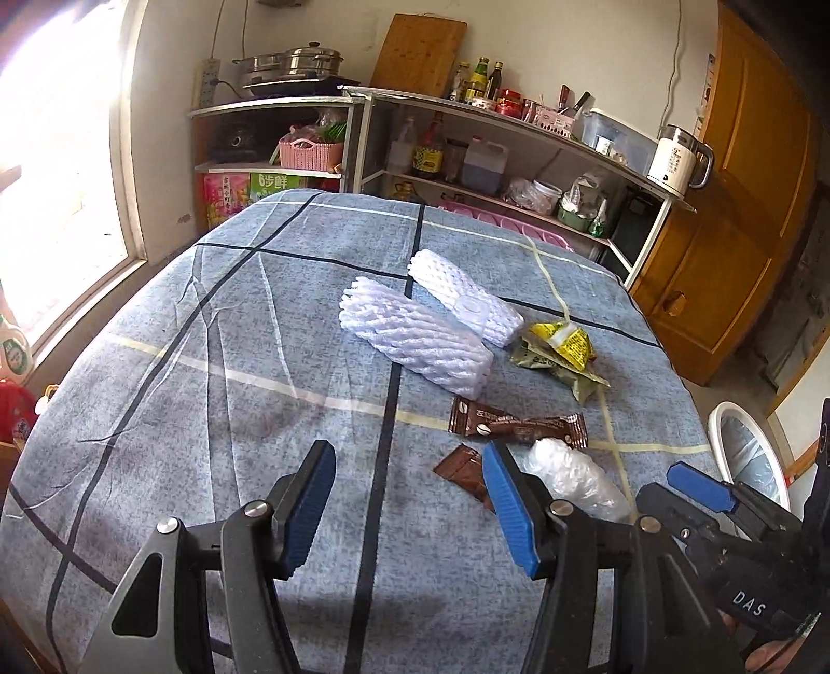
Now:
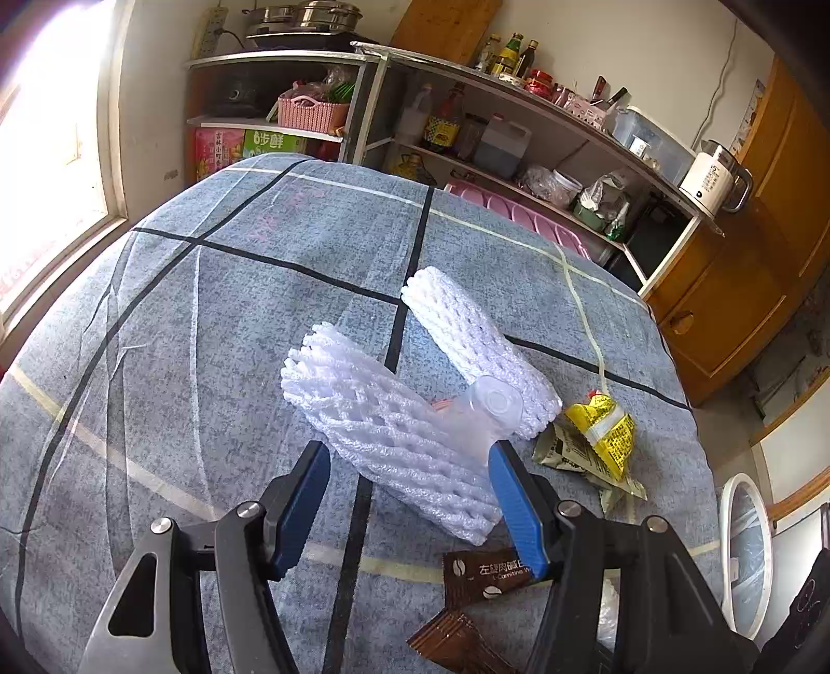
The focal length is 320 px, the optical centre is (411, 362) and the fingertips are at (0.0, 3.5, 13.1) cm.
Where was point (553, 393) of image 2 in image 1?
[517, 314]
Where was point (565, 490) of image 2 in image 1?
[541, 384]
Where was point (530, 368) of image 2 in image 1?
[498, 300]
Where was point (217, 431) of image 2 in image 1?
[295, 347]
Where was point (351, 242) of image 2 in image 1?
[368, 245]
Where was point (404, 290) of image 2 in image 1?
[409, 266]
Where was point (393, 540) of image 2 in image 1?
[417, 401]
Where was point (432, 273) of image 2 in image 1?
[426, 252]
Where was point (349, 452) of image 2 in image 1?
[386, 346]
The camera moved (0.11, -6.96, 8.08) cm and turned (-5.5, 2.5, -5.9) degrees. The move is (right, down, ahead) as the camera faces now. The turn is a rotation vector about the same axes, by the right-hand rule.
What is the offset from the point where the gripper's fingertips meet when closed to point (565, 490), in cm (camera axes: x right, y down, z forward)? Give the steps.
Match in image 1: (541, 384)
Lens distortion: too large to triangulate
Estimated depth ≈ 15.5 cm
Right of the camera ≈ 8.7 cm
Down from the camera ≈ 7.2 cm
Offset = (right, down, depth) - fingertips = (8.7, 7.2, 15.5) - (0.0, 3.5, 13.1) = (8.7, 3.7, 2.4) cm
Between the fingers? no
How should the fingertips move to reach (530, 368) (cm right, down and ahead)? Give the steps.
Match in image 1: (498, 300)
Lens distortion: small
Corrected for the turn = (498, 300) rotated by (5.5, -2.5, 5.9) degrees = (492, 277)
Disparity in y = 277 - 368 = -91 px
Pixels from centre = 277 - 362 = -85 px
Depth = (focal length · move down - pixels from centre · move ahead) / disparity = (320 · (-6.96) - (-85) · 8.08) / (-91) = (-2227.2 - (-686.8)) / (-91) = -1540.4 / (-91) = 16.9 cm
Right of the camera ≈ 6.6 cm
Down from the camera ≈ 0.3 cm
Offset = (right, down, depth) - fingertips = (6.6, 0.3, 16.9) - (0.0, 3.5, 13.1) = (6.6, -3.2, 3.8) cm
Between the fingers? no
